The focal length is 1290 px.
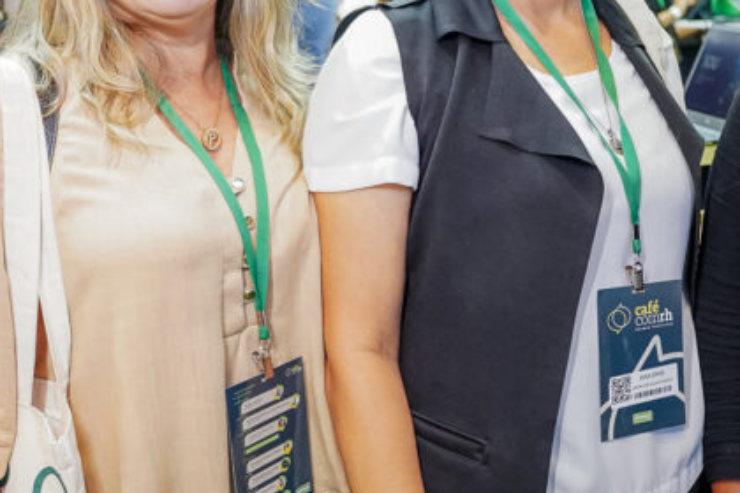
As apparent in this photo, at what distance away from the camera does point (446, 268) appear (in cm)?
133

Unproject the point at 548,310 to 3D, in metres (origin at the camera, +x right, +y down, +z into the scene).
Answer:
(0.18, 0.07, 1.31)

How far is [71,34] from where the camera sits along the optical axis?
1.46 meters

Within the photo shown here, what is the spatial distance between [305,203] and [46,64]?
0.31 m

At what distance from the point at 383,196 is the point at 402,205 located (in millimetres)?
25

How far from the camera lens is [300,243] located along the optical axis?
4.78 feet

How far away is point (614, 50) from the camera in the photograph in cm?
151

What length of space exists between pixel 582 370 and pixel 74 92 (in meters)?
0.61

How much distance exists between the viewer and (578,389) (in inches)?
53.1

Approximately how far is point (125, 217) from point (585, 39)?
561 millimetres

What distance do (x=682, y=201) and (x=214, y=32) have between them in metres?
0.61

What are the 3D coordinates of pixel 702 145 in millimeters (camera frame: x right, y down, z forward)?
(398, -121, 1504)

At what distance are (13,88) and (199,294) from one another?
0.28 m

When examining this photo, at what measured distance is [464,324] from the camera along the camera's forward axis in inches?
52.2

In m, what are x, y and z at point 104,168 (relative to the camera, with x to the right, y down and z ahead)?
(-0.27, -0.08, 1.38)

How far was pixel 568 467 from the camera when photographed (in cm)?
135

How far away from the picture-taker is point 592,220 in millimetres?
1313

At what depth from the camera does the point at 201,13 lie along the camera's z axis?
1.52 meters
